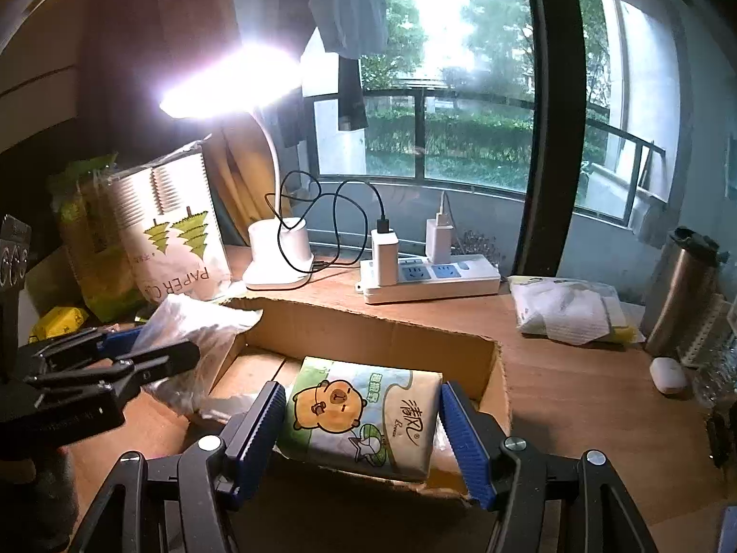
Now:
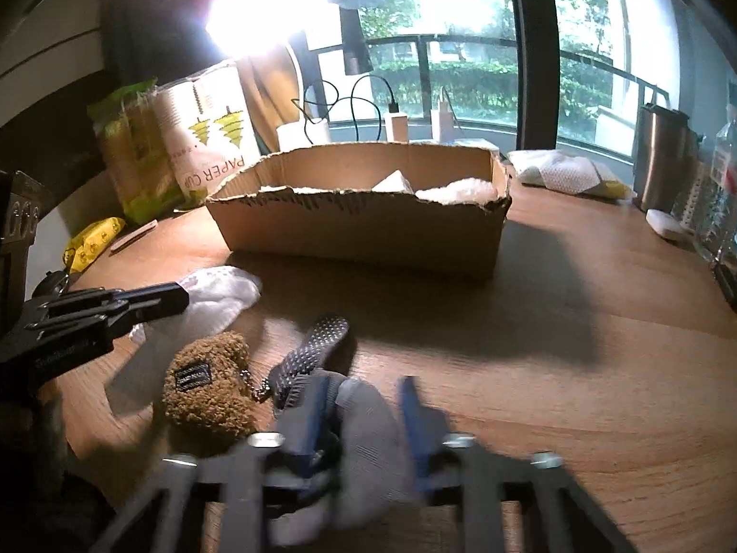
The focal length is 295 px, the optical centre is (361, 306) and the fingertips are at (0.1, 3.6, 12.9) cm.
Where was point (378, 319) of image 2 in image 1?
[339, 550]
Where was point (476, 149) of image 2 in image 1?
[475, 339]
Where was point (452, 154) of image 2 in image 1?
[444, 342]
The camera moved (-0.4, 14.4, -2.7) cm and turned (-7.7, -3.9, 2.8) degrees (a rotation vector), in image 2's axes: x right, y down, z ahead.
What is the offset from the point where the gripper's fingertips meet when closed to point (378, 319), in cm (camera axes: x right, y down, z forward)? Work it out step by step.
In image 1: (339, 550)
Lens distortion: too large to triangulate
Depth by eye ≈ 19.7 cm
Right of the camera = (x - centre x) × depth / focal length = (378 - 361) × 19.7 / 295 = 1.1 cm
Down from the camera = (y - centre y) × depth / focal length = (319 - 306) × 19.7 / 295 = 0.9 cm
From the fingertips = (right, down, depth) - fingertips = (1.1, 0.9, 19.7) - (0.1, 3.6, 12.9) = (1.0, -2.7, 6.8) cm
Would the fingertips close on that exact spot? no
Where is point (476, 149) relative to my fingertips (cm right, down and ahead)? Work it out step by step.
In image 1: (475, 339)
Lens distortion: too large to triangulate
Depth by eye ≈ 24.1 cm
Right of the camera ≈ 11.1 cm
Down from the camera ≈ -15.3 cm
From the fingertips = (right, down, depth) - fingertips = (11.1, -15.3, 24.1) - (0.1, 3.6, 12.9) = (11.0, -18.9, 11.2) cm
Would the fingertips close on that exact spot? no
